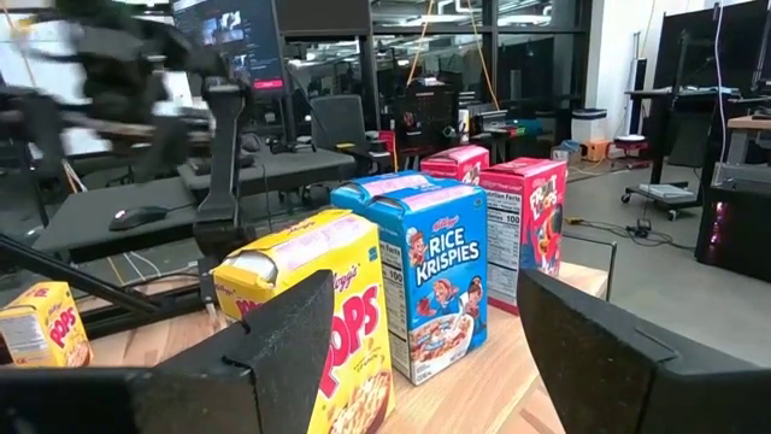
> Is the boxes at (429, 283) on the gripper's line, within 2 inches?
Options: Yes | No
No
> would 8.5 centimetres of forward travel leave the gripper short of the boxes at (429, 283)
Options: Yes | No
Yes
